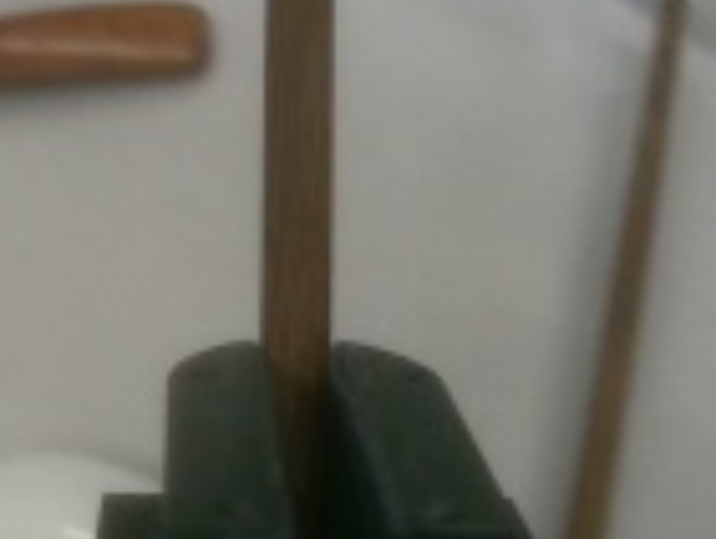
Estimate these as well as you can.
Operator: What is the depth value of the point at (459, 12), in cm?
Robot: approximately 22.4 centimetres
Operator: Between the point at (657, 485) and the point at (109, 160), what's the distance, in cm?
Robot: approximately 11.3 centimetres
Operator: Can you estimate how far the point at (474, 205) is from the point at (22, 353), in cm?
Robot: approximately 8.6 centimetres
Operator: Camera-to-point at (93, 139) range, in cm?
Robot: approximately 21.1 centimetres
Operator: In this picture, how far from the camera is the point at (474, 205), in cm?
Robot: approximately 20.6 centimetres
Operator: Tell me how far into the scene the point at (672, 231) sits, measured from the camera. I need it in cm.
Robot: approximately 20.5 centimetres
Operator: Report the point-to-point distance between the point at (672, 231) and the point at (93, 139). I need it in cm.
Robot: approximately 10.7 centimetres
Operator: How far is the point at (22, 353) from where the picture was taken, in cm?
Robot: approximately 19.3 centimetres
